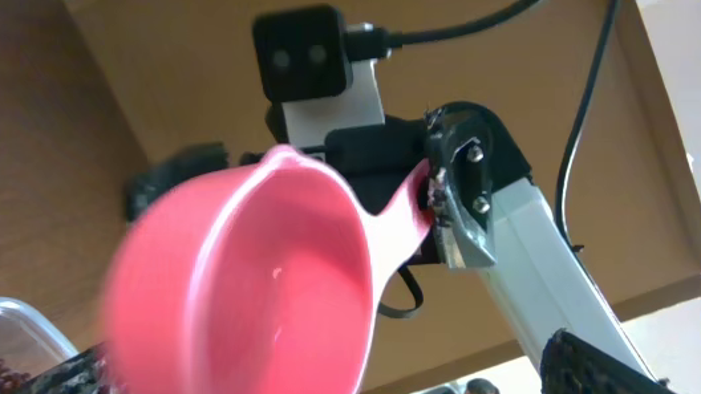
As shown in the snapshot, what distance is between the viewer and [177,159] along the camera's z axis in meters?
0.17

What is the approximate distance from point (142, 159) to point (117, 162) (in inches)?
2.76

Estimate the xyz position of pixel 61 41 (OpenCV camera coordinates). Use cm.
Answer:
(-42.7, -23.0, 64.3)

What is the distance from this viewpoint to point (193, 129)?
28.38 inches

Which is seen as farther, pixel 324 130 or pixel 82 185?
pixel 82 185

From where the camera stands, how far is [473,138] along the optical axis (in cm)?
18.5

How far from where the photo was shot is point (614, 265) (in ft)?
2.29

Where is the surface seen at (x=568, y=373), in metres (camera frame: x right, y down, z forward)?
(0.045, 0.036, 0.087)

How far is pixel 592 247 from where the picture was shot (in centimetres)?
69.4

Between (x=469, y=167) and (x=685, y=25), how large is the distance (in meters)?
1.97

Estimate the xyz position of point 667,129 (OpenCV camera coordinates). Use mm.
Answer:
(488, -104, 647)

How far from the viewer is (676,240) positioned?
688 mm

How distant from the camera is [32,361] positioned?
13.11 inches

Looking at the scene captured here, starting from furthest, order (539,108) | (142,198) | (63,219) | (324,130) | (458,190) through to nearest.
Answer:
(539,108)
(63,219)
(324,130)
(458,190)
(142,198)

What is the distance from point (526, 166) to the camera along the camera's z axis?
0.26 meters

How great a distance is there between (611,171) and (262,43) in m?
0.66

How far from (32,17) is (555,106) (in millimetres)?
776

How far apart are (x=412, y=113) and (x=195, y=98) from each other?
1.166ft

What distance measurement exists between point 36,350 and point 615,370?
1.292 feet

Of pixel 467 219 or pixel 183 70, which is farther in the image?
pixel 183 70

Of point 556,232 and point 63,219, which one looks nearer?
point 556,232

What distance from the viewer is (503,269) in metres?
0.27

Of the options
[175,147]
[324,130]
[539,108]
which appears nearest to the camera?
[324,130]
